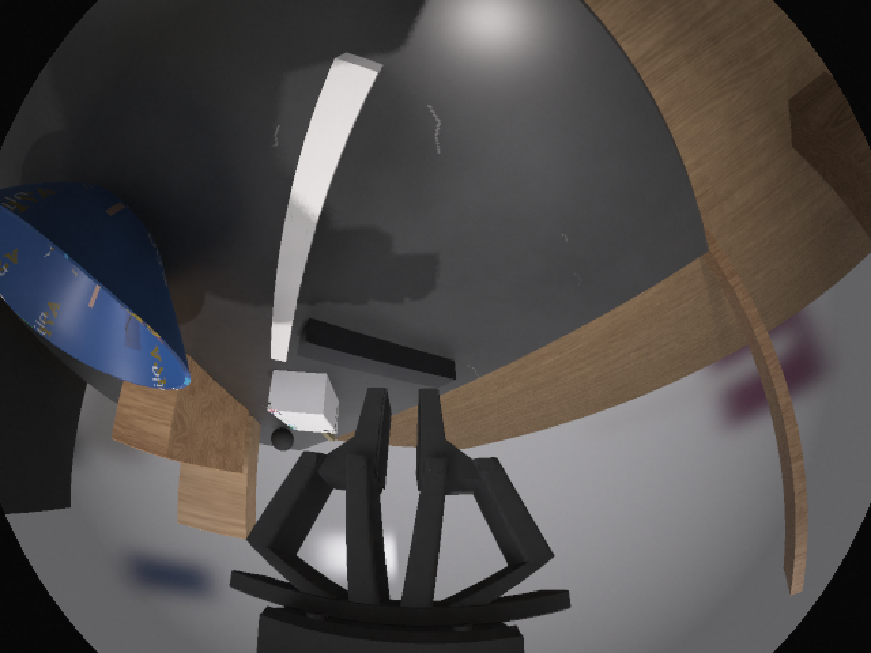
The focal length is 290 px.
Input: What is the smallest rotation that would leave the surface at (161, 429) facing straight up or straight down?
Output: 90 degrees
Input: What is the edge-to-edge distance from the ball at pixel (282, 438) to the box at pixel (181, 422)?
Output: 9.5cm
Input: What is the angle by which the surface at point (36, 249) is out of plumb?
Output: 39 degrees
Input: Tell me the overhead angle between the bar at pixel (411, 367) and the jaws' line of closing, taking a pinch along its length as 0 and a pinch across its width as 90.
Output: 37 degrees
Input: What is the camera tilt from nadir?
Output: 59 degrees
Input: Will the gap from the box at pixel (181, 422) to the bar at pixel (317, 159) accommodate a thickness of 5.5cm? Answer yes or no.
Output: Yes
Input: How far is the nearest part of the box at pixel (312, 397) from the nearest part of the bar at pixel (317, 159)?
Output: 5.0cm
